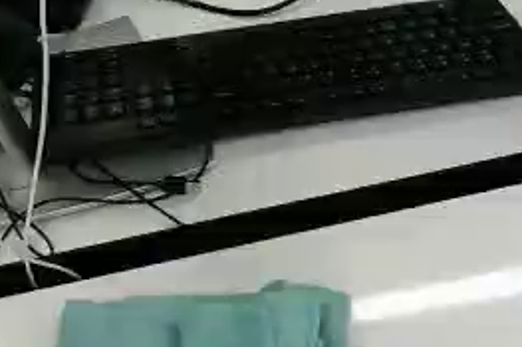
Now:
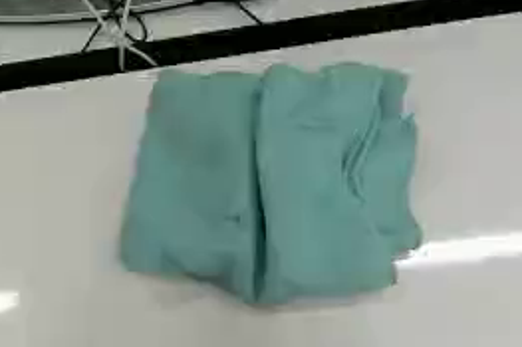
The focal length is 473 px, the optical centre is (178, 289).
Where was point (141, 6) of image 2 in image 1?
[45, 215]
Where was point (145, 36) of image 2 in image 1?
[51, 248]
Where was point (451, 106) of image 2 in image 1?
[404, 322]
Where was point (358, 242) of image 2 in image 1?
out of view
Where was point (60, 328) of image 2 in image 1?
out of view
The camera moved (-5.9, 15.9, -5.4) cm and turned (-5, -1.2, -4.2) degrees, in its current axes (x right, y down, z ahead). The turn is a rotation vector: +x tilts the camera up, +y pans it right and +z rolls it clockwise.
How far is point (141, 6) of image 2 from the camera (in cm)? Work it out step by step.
In image 1: (45, 215)
Lens distortion: small
Without the rotation = (45, 215) rotated by (5, 1.2, 4.2) degrees = (61, 163)
Parallax in y = 163 − 6 = 157 px
Pixels from centre = 163 − 289 = -126 px
Depth = (focal length × move down − pixels from centre × move ahead) ÷ parallax = (473 × 15.9 − (-126) × (-5.4)) ÷ 157 = (7520.7 − 680.4) ÷ 157 = 6840.3 ÷ 157 = 43.6 cm
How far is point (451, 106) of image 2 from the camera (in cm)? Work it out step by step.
In image 1: (404, 322)
Lens distortion: small
Without the rotation = (404, 322) rotated by (5, 1.2, 4.2) degrees = (414, 298)
Parallax in y = 298 − 106 = 192 px
Pixels from centre = 298 − 289 = 9 px
Depth = (focal length × move down − pixels from centre × move ahead) ÷ parallax = (473 × 15.9 − 9 × (-5.4)) ÷ 192 = (7520.7 − (-48.6)) ÷ 192 = 7569.3 ÷ 192 = 39.4 cm
